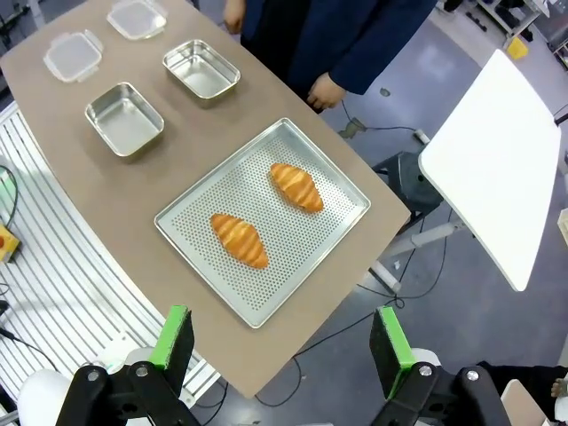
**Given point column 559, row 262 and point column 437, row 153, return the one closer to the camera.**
point column 437, row 153

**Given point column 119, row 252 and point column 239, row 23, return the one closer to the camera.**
point column 119, row 252

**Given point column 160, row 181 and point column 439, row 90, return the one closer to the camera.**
point column 160, row 181

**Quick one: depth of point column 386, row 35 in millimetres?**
607 millimetres

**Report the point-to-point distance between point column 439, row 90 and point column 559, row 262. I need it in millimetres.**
2012 millimetres

